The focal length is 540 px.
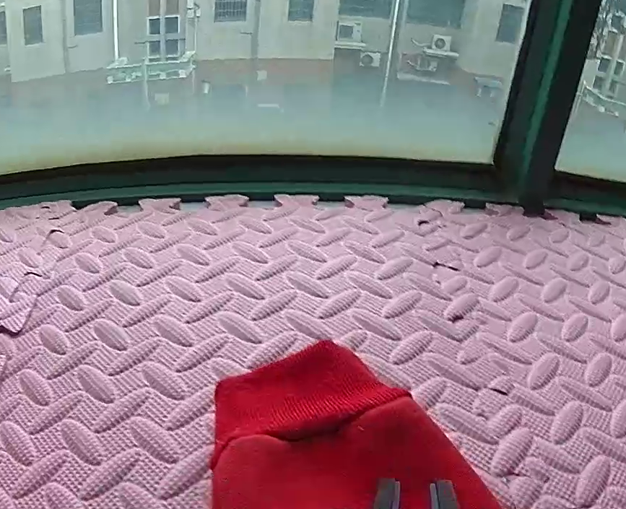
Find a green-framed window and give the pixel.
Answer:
(526, 71)

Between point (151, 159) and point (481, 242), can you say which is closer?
point (481, 242)

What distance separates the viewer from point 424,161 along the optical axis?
0.475 meters

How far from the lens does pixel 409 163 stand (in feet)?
1.556

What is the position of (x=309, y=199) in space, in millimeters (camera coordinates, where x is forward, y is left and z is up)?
(435, 4, 44)

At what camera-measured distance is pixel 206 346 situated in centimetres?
29.0

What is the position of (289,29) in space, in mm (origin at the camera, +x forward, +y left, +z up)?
(419, 26, 187)

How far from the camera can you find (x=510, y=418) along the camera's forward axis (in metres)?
0.249

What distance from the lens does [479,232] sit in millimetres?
402

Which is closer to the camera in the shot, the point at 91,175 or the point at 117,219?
the point at 117,219

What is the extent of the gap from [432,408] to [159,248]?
21.9 cm

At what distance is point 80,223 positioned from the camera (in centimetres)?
40.4

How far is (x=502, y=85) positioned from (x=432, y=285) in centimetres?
21.7

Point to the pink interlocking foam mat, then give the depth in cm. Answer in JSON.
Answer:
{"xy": [338, 287], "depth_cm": 33.4}

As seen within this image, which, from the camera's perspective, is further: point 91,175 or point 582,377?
point 91,175

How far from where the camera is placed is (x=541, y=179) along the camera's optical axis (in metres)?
0.445

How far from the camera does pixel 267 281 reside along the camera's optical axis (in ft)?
1.106

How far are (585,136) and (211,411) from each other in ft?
1.372

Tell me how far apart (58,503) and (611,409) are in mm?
288
